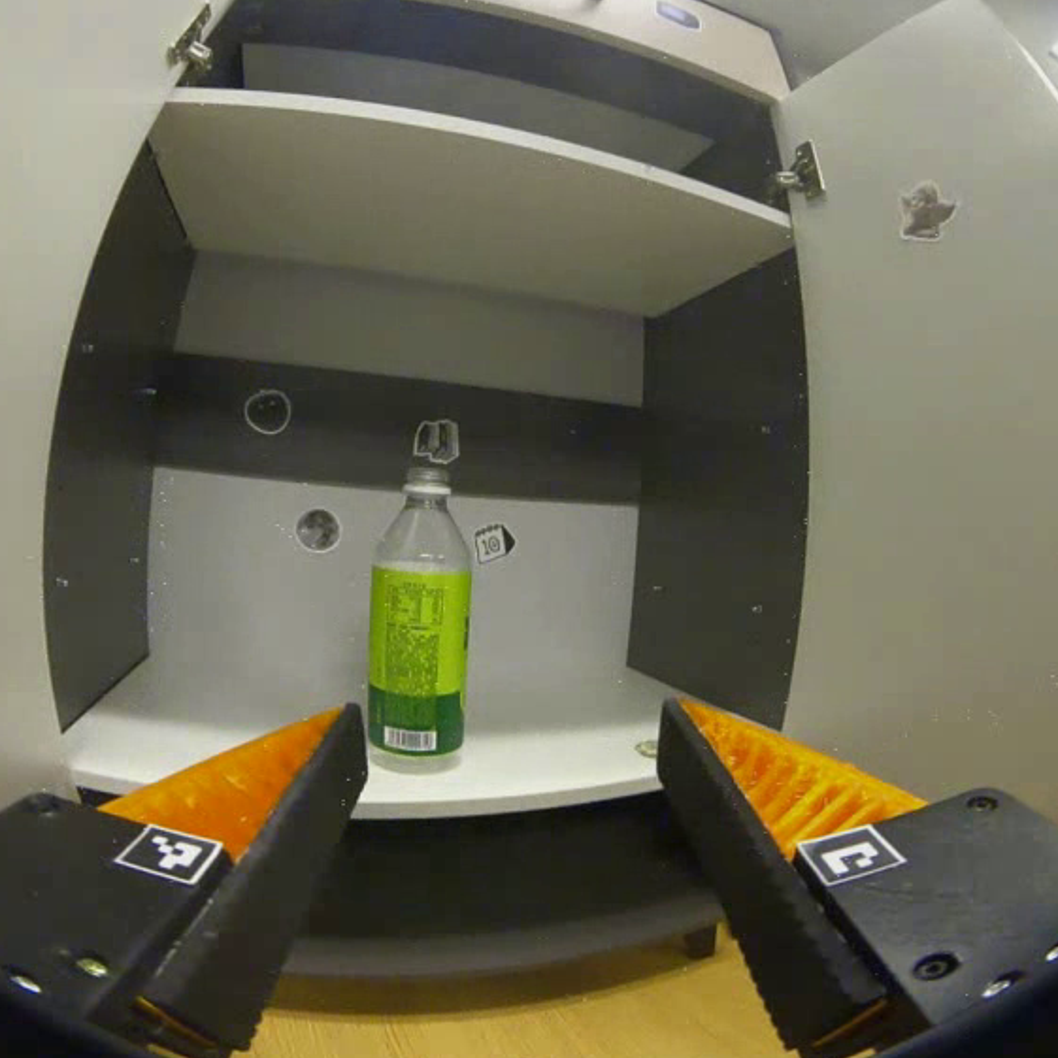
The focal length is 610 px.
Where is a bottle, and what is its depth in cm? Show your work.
Pixel: (419, 628)
Edge pixels: (370, 615), (468, 621)
Span in the image = sqrt((468 - 370)**2 + (621 - 615)**2) = 98 px
Physical span ~ 5.5 cm
Depth = focal length * physical span / span in the image = 610 * 5.5 / 98 = 34.2 cm
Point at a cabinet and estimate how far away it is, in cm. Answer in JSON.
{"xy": [464, 191], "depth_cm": 39.4}
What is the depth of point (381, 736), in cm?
31.4
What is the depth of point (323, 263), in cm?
51.5
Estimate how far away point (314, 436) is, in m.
0.512
